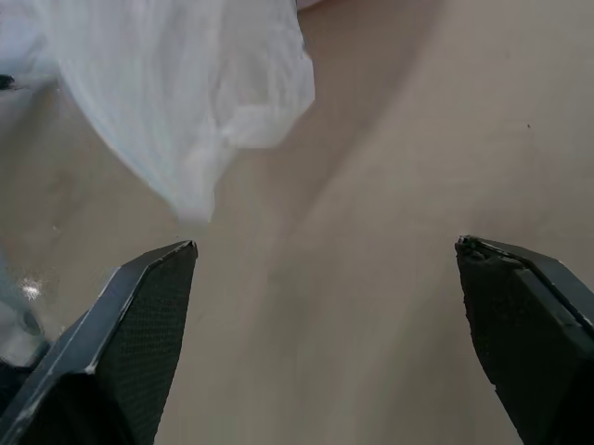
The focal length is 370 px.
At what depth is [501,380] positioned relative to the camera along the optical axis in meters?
0.077

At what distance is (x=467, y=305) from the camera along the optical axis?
9.5 cm

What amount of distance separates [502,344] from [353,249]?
2.33 inches

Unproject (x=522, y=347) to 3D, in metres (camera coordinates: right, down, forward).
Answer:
(0.044, 0.024, 0.070)

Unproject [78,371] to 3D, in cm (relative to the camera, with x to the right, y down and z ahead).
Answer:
(-3.2, 2.2, 5.4)

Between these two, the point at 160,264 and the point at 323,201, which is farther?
the point at 323,201

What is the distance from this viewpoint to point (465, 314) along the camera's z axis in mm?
90

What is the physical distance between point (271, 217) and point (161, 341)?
73mm

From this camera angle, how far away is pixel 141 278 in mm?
68

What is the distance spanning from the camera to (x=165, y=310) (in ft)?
0.257

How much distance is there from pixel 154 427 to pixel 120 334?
24 millimetres

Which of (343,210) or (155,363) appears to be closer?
(155,363)

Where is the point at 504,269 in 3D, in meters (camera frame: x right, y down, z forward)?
(0.044, 0.010, 0.075)

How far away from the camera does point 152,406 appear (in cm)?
7.1

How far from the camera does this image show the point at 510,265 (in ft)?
0.242

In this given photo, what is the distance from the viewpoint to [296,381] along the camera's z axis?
10.5cm

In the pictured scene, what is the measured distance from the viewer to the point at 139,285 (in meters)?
0.067

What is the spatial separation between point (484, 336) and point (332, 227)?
2.55 inches

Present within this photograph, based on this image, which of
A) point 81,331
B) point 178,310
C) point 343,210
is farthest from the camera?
point 343,210

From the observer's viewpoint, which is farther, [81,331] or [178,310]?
[178,310]

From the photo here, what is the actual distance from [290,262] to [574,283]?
8.5 cm

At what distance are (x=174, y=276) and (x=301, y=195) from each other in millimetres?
69

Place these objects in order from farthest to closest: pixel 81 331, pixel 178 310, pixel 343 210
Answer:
pixel 343 210 > pixel 178 310 > pixel 81 331
